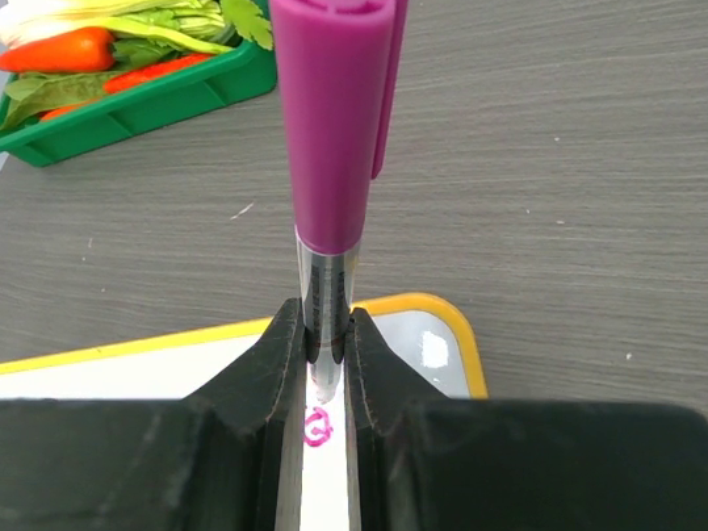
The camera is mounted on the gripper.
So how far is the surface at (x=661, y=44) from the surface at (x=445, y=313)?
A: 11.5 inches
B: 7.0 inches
A
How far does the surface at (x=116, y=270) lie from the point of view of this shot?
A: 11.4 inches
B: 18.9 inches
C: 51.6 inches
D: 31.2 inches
B
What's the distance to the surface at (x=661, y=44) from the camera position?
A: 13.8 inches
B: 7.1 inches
A
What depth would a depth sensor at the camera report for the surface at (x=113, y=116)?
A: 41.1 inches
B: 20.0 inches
B
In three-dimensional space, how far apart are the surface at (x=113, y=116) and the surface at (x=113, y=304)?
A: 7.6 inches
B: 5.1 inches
A
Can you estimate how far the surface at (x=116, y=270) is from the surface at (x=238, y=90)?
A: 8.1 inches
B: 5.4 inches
A
